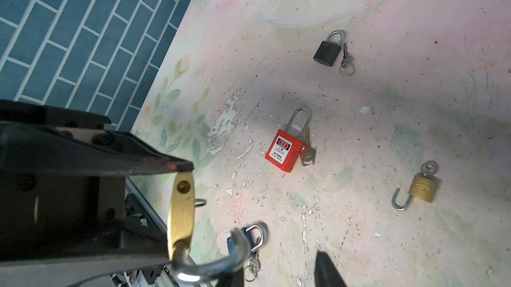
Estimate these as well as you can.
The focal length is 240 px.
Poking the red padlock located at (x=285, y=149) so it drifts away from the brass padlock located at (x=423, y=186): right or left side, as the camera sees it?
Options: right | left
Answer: right
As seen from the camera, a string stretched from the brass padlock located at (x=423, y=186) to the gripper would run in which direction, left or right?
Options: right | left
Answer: left
